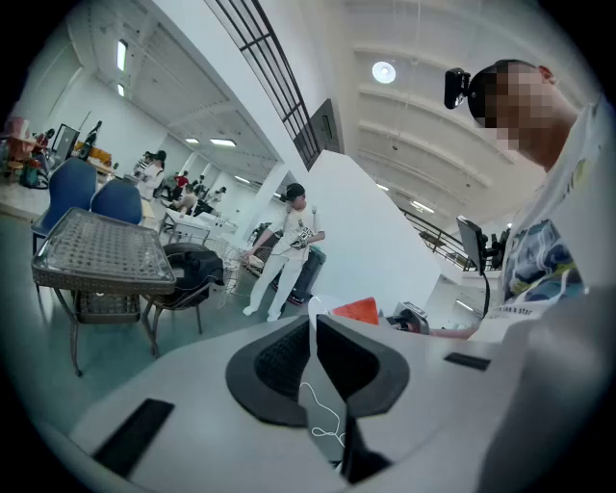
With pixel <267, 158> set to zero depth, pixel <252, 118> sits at -1.86 metres.
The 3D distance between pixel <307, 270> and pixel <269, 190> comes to 1.84 metres.
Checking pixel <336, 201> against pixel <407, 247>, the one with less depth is pixel <407, 247>.
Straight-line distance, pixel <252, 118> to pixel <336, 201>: 2.38 metres.
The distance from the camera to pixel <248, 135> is 2.75 metres.
